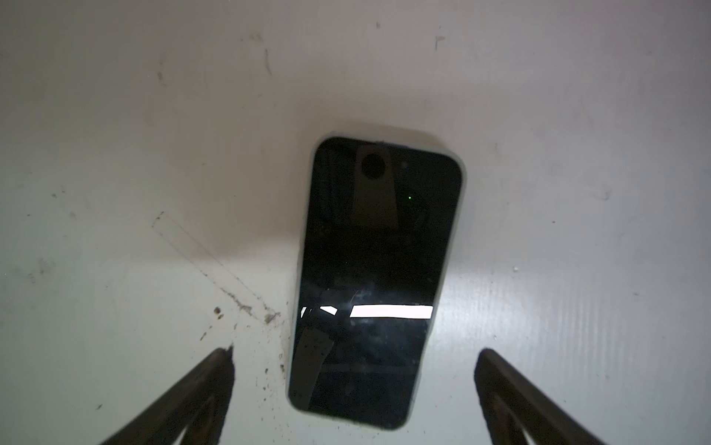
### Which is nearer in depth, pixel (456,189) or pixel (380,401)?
pixel (456,189)

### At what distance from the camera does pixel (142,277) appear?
147mm

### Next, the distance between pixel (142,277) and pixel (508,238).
208mm

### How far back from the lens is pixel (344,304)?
135mm

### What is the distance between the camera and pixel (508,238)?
129mm

